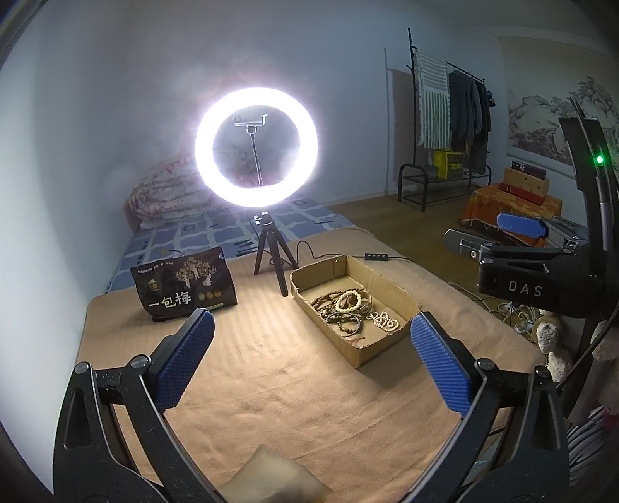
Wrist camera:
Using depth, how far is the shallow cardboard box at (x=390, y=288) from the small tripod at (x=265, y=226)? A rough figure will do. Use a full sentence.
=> Between the shallow cardboard box at (x=390, y=288) and the small tripod at (x=265, y=226), the distance is 32 cm.
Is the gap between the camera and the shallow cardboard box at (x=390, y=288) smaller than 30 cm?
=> No
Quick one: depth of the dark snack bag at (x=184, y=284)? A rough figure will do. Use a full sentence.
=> Along the camera's viewing axis, the dark snack bag at (x=184, y=284) is 48 cm out.
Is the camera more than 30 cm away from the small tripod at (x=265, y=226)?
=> Yes
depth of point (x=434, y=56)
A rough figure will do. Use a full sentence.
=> The camera's distance to point (x=434, y=56) comes out to 145 cm.
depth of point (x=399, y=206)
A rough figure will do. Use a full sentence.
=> The z-distance from the camera to point (x=399, y=206) is 204 cm.
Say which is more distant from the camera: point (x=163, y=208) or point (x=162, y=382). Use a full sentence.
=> Of point (x=163, y=208) and point (x=162, y=382), the camera is farther from point (x=163, y=208).
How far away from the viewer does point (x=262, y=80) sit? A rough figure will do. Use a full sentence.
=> From the lens, point (x=262, y=80) is about 141 cm away.
